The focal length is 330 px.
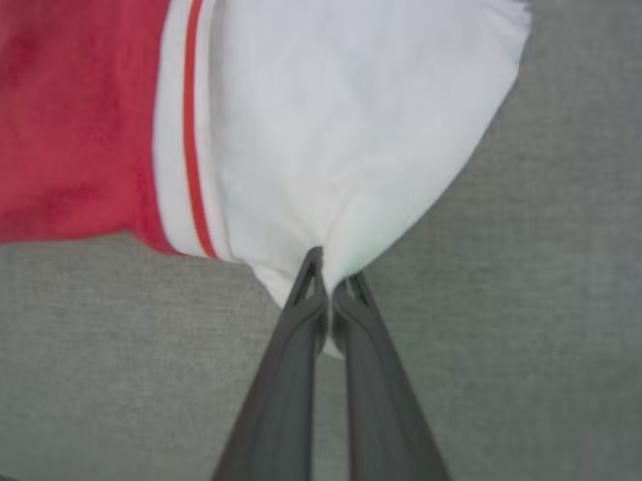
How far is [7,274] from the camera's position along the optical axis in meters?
0.143

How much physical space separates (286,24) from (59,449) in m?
0.205

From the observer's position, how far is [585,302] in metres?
0.108

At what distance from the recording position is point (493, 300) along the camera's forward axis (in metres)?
0.113

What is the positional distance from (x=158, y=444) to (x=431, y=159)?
0.156 meters

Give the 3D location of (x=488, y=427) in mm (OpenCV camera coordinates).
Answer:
(60, 67, 114)

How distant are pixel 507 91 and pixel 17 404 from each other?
0.804ft

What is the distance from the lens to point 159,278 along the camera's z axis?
0.130 m

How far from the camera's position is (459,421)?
116 millimetres

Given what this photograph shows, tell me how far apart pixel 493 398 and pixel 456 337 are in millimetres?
25

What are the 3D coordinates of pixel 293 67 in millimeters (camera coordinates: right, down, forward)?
(-10, -62, 116)

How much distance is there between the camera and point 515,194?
111mm

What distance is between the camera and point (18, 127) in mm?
134

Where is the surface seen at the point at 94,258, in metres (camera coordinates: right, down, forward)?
(-0.094, 0.007, 0.134)

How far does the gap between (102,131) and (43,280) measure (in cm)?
7.0

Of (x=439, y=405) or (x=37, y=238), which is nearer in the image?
(x=439, y=405)

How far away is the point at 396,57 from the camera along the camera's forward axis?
0.365ft

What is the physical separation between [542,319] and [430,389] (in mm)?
46

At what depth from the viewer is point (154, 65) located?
12.4cm

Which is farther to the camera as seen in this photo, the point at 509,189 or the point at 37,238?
the point at 37,238
